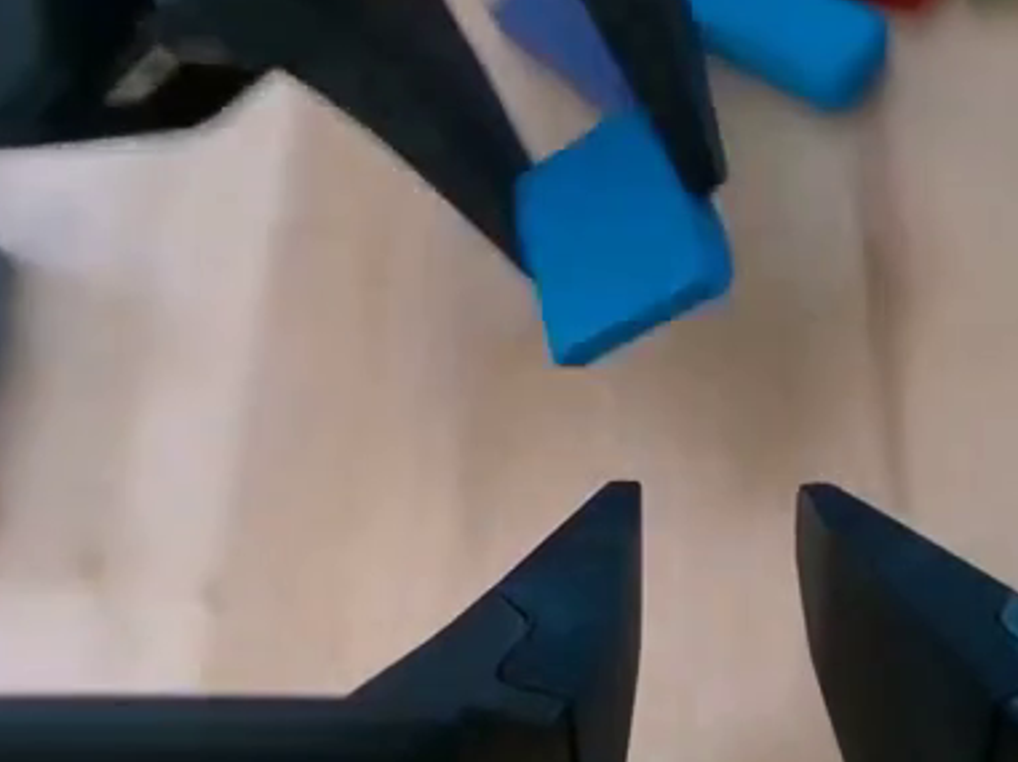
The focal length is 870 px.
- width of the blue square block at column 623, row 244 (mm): 29
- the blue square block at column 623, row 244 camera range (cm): 13.7
